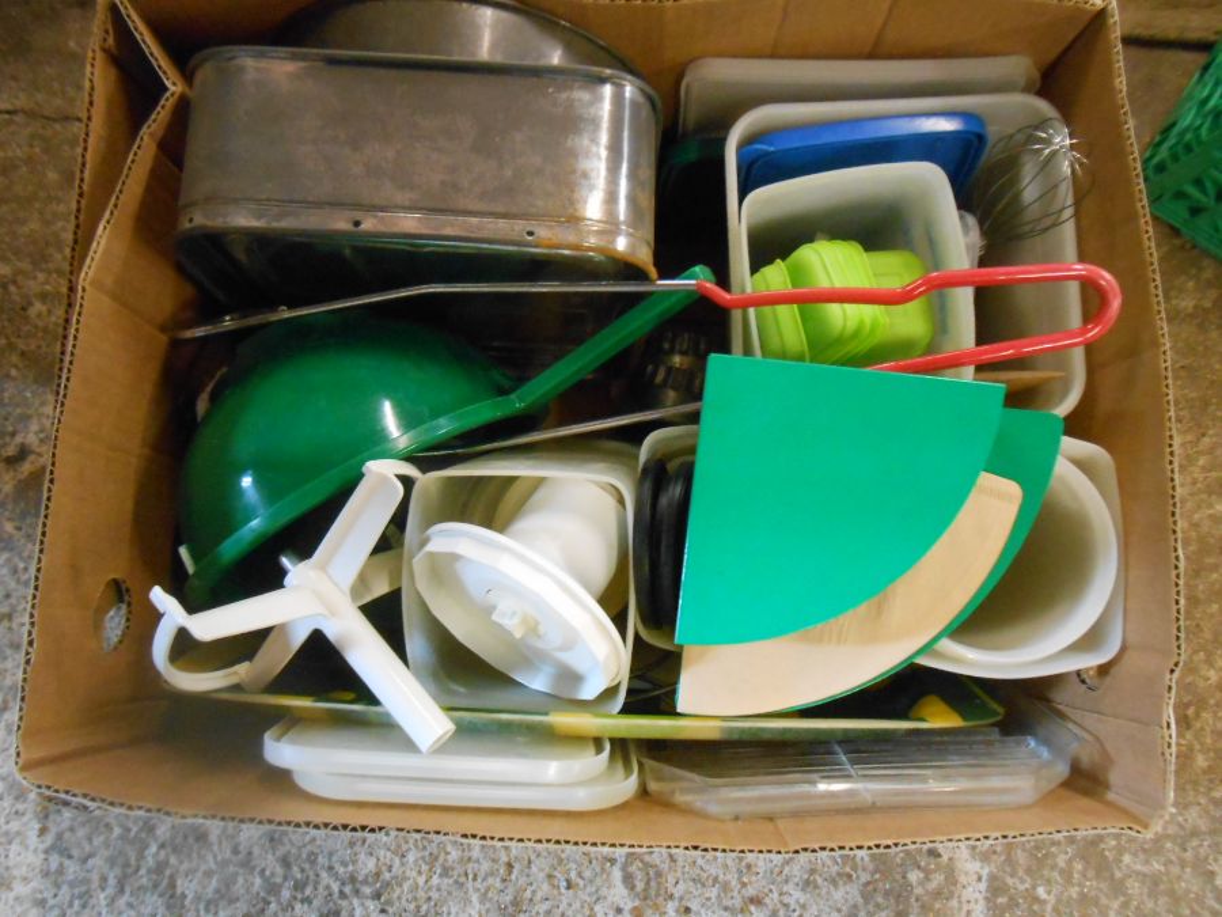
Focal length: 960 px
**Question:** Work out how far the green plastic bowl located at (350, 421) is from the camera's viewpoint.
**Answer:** The range from the camera to the green plastic bowl located at (350, 421) is 42.3 cm.

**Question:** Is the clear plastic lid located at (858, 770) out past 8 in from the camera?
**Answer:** yes

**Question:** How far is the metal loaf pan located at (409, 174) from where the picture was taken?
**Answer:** In this image, the depth of the metal loaf pan located at (409, 174) is roughly 40.0 cm.

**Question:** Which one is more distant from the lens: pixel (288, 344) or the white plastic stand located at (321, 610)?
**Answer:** Of pixel (288, 344) and the white plastic stand located at (321, 610), the one sitting further away is pixel (288, 344).

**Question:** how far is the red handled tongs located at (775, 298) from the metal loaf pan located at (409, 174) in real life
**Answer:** Measured in 3D, the distance from the metal loaf pan located at (409, 174) to the red handled tongs located at (775, 298) is 16.1 cm.

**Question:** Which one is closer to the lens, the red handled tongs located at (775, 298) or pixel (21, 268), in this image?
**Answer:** Between the red handled tongs located at (775, 298) and pixel (21, 268), the lens is nearest to the red handled tongs located at (775, 298).

